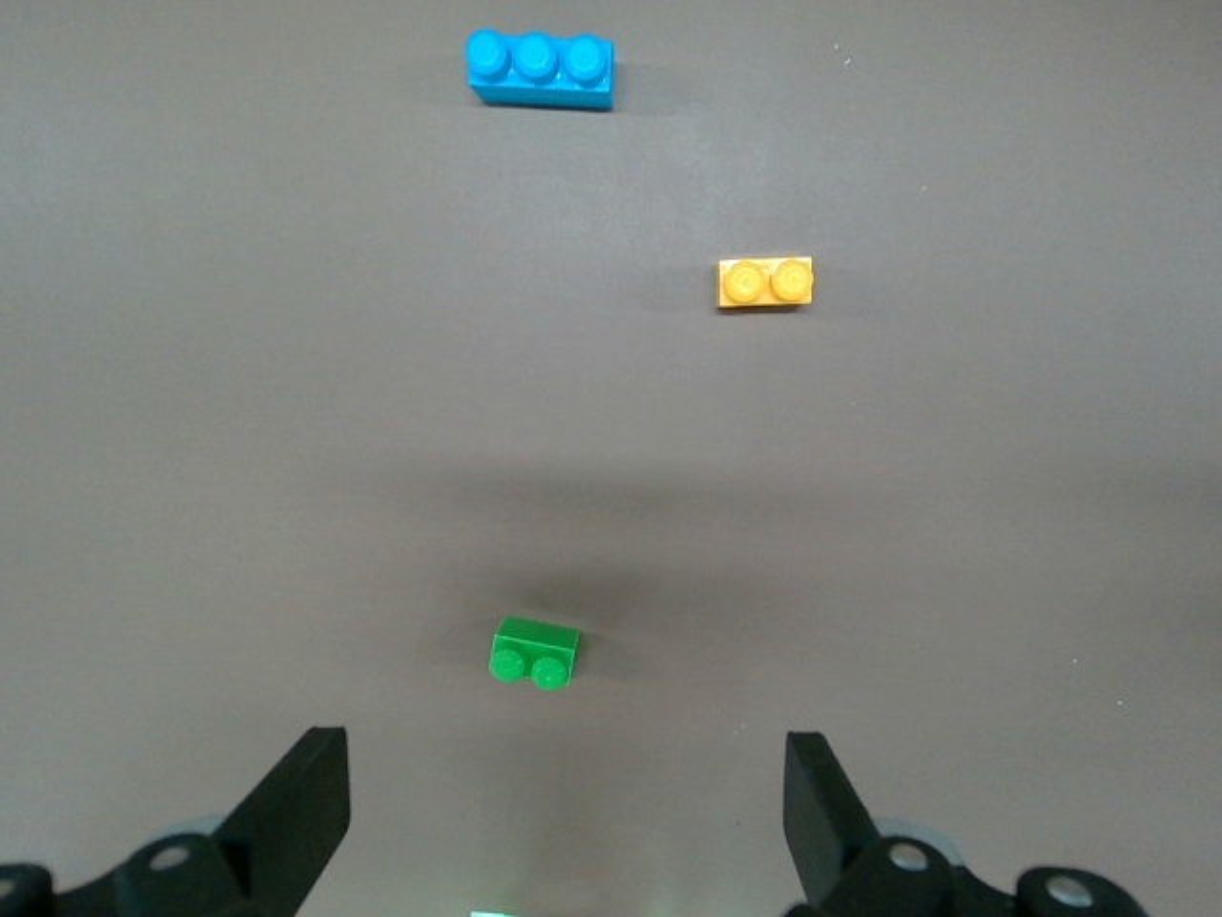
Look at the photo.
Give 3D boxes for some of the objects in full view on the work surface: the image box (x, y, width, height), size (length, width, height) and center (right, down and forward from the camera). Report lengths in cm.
blue toy brick: [466, 29, 149, 82], [9.1, 3.6, 5.1], [-4.3, -25.4, 49.1] cm
green toy brick: [489, 617, 91, 73], [6.3, 3.4, 4.8], [-5.9, 14.9, 57.2] cm

